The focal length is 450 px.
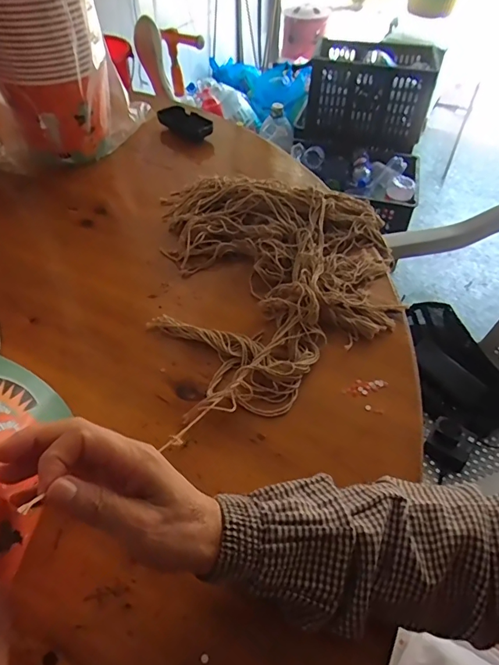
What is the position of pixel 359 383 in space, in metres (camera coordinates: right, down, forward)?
(0.111, 0.052, 0.453)

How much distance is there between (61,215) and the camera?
635 mm

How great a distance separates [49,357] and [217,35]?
248.2 centimetres

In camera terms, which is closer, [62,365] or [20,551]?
[20,551]

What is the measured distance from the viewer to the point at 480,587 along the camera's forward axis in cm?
28.7

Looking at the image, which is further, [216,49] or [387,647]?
[216,49]

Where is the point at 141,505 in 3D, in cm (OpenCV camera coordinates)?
(-6.0, 9.6, 24.9)

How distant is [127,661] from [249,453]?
17.3 cm

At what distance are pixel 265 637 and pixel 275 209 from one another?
1.533ft

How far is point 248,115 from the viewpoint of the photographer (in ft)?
6.643

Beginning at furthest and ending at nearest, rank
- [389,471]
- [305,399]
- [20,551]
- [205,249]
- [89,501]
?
1. [205,249]
2. [305,399]
3. [389,471]
4. [20,551]
5. [89,501]

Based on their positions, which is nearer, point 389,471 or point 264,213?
point 389,471

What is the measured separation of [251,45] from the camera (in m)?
2.467

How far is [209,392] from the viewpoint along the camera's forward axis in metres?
0.444

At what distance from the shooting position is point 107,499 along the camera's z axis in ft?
0.811

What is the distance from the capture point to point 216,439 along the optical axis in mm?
415

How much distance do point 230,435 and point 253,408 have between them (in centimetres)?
3.6

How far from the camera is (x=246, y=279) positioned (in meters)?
0.555

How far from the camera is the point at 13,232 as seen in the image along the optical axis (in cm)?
61.8

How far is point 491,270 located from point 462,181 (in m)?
0.663

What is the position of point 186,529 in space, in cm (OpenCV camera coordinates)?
(-3.5, 11.1, 25.4)

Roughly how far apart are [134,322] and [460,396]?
673mm

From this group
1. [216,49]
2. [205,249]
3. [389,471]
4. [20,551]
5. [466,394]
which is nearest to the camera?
[20,551]
